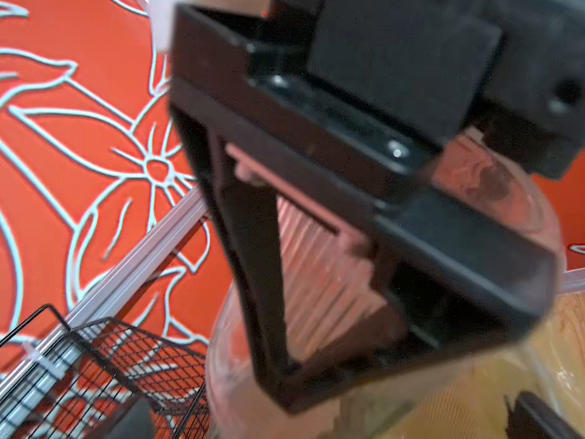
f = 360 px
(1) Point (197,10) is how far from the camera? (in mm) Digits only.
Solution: 70
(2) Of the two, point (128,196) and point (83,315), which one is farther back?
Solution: point (128,196)
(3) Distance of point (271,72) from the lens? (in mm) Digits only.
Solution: 67
